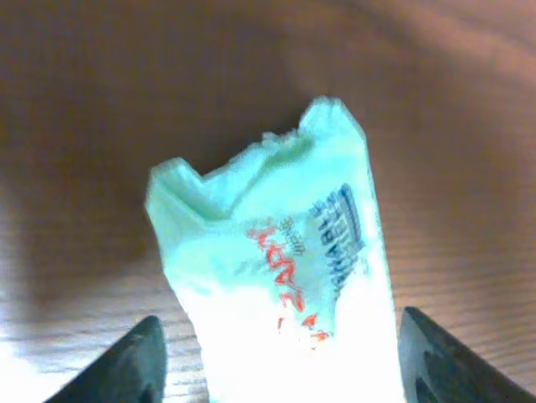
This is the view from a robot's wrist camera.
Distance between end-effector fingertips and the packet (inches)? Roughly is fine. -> About 1 inch.
